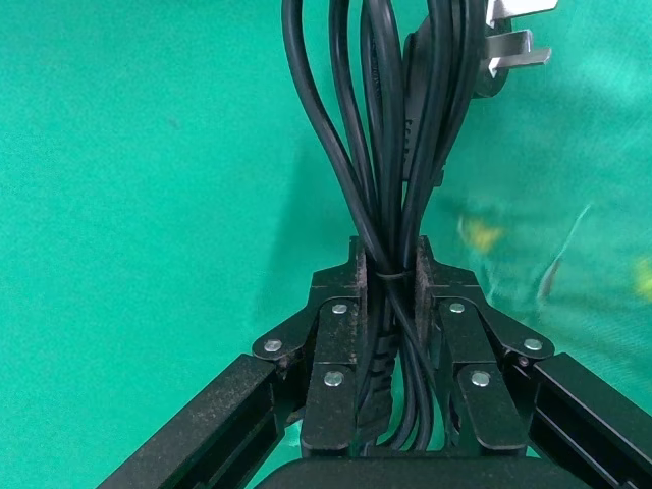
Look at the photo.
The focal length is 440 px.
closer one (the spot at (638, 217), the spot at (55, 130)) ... spot at (638, 217)
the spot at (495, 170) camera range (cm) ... 17.7
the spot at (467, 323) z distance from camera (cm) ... 11.2
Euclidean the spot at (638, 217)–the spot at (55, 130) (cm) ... 29.4
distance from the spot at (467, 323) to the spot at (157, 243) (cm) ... 18.3
